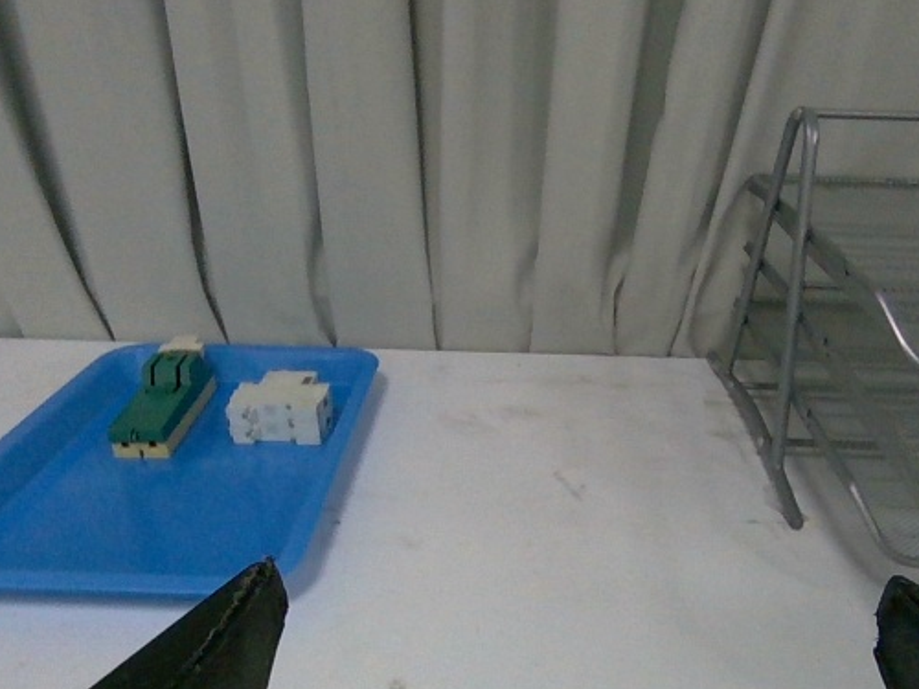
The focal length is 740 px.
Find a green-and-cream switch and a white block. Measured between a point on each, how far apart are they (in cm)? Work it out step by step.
Green-and-cream switch: pixel (157, 406), depth ~ 60.1 cm
White block: pixel (280, 410), depth ~ 59.4 cm
Gap across the image ~ 10.4 cm
Depth gap = 60.1 - 59.4 = 0.7 cm
Straight-line distance = sqrt(gap across the image**2 + depth gap**2) = sqrt(10.4**2 + 0.7**2) = 10.4 cm
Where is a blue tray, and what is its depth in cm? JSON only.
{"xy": [83, 513], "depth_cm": 52.8}
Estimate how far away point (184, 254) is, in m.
0.704
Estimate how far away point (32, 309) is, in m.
0.738
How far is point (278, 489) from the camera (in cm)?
55.4
